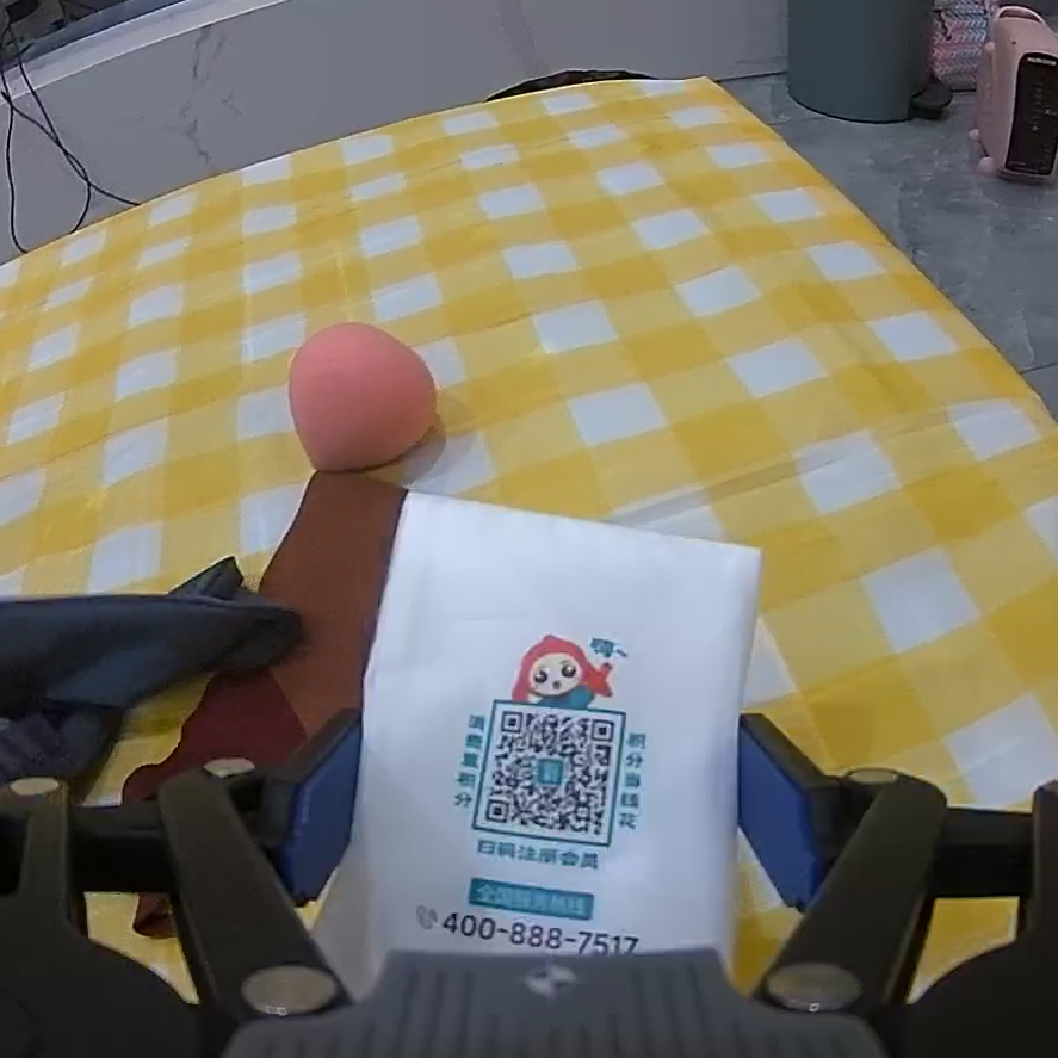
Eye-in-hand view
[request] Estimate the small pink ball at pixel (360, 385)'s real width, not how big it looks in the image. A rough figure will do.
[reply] 5 centimetres
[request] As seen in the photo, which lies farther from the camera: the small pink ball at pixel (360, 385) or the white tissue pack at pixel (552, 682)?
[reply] the small pink ball
